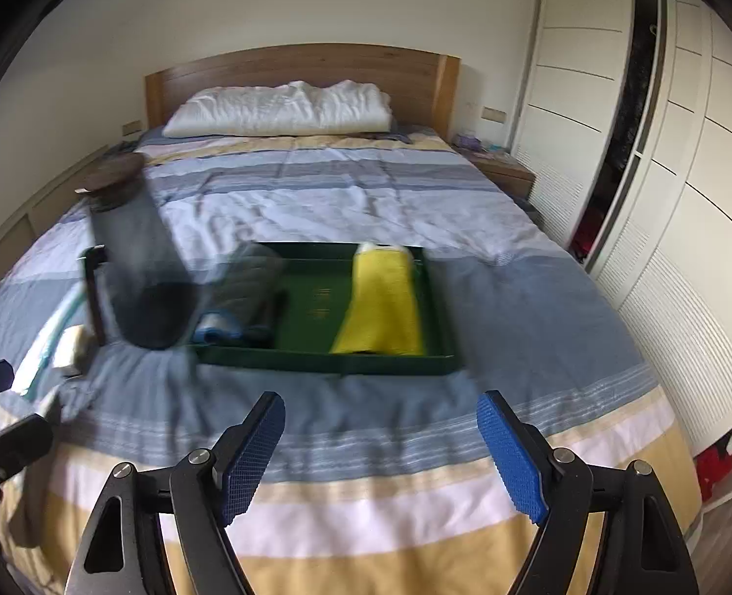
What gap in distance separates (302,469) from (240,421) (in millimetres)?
81

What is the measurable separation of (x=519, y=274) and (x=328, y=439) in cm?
42.1

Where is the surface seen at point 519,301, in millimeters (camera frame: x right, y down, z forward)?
(242, 4, 440)

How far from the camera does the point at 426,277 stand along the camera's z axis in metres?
0.444

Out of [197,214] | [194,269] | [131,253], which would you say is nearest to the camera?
[131,253]

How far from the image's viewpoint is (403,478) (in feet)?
0.799

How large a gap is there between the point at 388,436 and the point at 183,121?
5.024 ft

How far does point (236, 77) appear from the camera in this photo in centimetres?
125.0

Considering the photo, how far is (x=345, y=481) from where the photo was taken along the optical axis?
0.779 ft

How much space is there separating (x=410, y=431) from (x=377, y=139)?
4.048 ft

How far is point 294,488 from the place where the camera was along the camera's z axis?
0.746ft

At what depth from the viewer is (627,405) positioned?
285 millimetres

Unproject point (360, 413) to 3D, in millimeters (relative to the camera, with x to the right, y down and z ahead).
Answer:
(-7, 116, 291)

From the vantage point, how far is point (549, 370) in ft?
1.111

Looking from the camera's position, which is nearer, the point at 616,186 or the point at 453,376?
the point at 453,376

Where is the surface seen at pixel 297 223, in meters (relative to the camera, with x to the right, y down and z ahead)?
(-0.139, -0.149, 0.590)

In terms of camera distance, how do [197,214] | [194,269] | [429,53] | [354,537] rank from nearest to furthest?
1. [354,537]
2. [194,269]
3. [197,214]
4. [429,53]

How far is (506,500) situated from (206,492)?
0.279 metres

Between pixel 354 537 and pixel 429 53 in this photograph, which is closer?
pixel 354 537

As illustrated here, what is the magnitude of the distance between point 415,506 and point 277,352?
0.205 m

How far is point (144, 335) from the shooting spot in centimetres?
31.3

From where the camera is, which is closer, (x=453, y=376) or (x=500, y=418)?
(x=500, y=418)

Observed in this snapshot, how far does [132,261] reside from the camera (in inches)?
10.39
